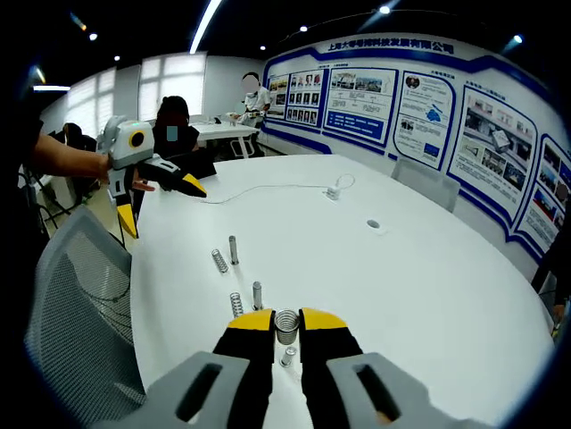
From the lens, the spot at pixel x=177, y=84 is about 283.5 centimeters away.
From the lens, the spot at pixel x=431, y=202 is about 75.1 centimeters away.
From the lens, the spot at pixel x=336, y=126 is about 249.6 centimeters away.
